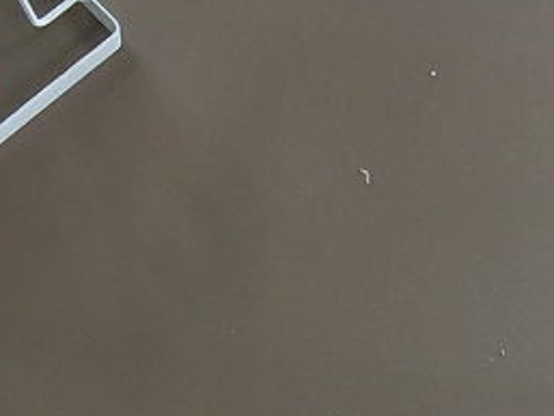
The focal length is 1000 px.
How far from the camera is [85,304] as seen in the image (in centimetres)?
43.3

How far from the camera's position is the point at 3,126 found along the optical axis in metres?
0.445

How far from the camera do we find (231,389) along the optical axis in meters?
0.430

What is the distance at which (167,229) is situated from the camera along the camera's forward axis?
44.6 cm

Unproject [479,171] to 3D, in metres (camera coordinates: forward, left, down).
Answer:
(0.470, -0.096, -0.017)

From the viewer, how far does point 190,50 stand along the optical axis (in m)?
0.472

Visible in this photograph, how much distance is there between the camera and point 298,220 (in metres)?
0.454

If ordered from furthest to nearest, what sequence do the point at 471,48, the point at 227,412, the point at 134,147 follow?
the point at 471,48 > the point at 134,147 > the point at 227,412

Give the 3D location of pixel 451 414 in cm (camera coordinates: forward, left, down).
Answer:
(43.6, -7.6, 9.1)

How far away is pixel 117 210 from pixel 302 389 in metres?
0.113

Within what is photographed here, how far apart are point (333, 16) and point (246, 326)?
0.517ft

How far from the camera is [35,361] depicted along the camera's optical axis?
16.71 inches

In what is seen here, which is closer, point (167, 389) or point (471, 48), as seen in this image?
point (167, 389)

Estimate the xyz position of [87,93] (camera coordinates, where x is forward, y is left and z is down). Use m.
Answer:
(0.460, 0.086, -0.052)

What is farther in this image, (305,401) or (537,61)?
(537,61)

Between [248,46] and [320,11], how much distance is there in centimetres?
4.0

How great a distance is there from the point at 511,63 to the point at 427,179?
3.02 inches

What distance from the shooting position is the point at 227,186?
455mm

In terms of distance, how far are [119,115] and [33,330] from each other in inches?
4.09

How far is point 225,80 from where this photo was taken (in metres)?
0.469

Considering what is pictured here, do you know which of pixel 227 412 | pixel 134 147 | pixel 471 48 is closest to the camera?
pixel 227 412

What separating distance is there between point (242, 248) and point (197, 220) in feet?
0.078

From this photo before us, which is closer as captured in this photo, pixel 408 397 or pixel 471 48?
pixel 408 397
